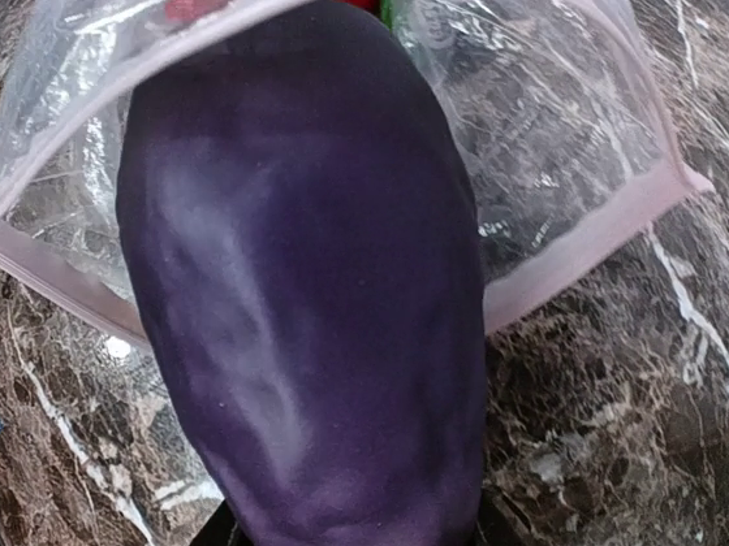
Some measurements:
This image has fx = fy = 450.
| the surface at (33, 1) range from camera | 26.6 centimeters |
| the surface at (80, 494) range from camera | 14.8 centimeters |
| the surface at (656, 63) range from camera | 17.8 centimeters |
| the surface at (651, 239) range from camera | 15.4 centimeters |
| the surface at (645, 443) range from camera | 13.4 centimeters |
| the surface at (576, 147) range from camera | 16.9 centimeters |
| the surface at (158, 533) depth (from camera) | 6.3 centimeters |
